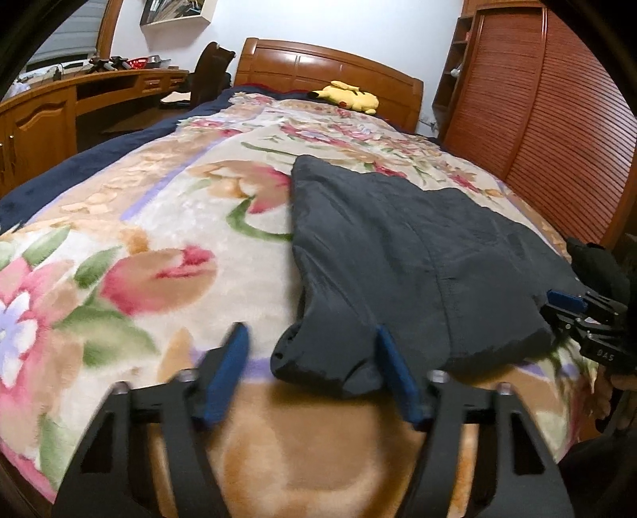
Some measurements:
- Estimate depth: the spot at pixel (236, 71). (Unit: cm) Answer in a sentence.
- Seen from the camera, the spot at pixel (236, 71) lies at a depth of 122.0 centimetres.
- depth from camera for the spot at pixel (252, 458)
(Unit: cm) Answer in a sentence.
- Measured from the camera, the spot at pixel (252, 458) is 7.1 centimetres away.
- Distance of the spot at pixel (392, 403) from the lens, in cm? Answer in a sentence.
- From where the picture was taken, the spot at pixel (392, 403) is about 10.2 centimetres away.
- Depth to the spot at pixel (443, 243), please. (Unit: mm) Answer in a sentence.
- Relative to the camera, the spot at pixel (443, 243) sits at a depth of 173 millimetres.
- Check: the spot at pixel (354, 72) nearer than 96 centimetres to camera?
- no
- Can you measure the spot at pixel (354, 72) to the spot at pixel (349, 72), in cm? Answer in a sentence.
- As the crow flies, the spot at pixel (354, 72) to the spot at pixel (349, 72) is 3.3 centimetres.
